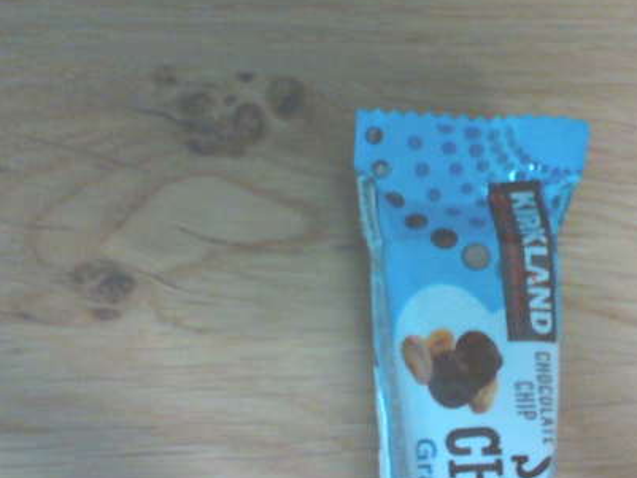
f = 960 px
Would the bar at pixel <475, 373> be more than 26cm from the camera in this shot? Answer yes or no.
no

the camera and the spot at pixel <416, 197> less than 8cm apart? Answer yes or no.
no

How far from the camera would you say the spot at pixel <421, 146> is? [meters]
0.170m

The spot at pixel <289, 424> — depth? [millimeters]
172mm

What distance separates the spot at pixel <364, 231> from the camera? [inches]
6.8in

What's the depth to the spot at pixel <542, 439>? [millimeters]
154mm

